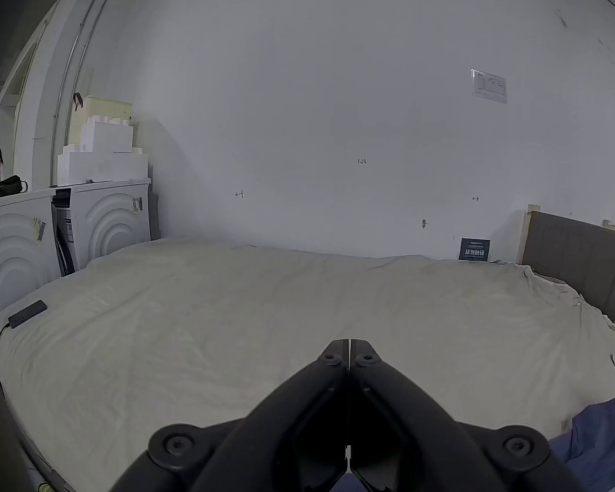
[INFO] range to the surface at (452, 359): 434 mm.
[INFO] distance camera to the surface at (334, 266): 998 mm.
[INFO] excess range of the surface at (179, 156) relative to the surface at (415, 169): 253 mm.
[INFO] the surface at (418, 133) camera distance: 1042 mm.
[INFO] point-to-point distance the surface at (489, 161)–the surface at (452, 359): 1073 mm.
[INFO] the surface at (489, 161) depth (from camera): 985 mm.
